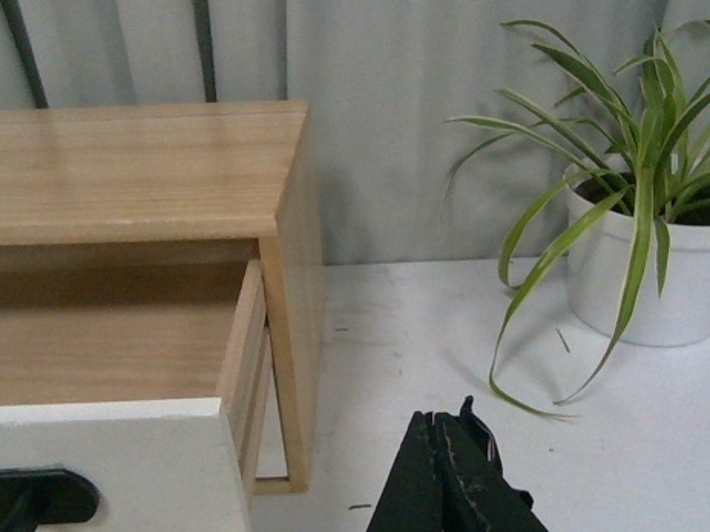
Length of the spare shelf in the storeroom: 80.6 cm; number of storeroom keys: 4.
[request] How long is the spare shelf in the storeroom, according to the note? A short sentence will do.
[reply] The spare shelf in the storeroom is 80.6 cm long.
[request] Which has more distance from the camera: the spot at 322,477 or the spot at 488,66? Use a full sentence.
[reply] Of the two, the spot at 488,66 and the spot at 322,477, the farther is the spot at 488,66.
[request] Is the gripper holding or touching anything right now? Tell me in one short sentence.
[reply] No, the gripper doesn't appear to be holding or touching anything.
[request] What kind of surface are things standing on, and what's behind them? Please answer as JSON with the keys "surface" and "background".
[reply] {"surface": "white, flat surface with a few small marks and bits of debris", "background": "pale grey curtain-like fabric"}
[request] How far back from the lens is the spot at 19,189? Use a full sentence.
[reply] The distance between the camera and the spot at 19,189 comes out to 14.4 inches.
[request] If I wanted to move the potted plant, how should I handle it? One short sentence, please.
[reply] Lift it by the pot with a steady grip and keep it upright, taking care not to bend or tug the long leaves.
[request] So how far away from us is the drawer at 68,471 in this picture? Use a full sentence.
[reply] The distance from the camera to the drawer at 68,471 is 8.5 inches.
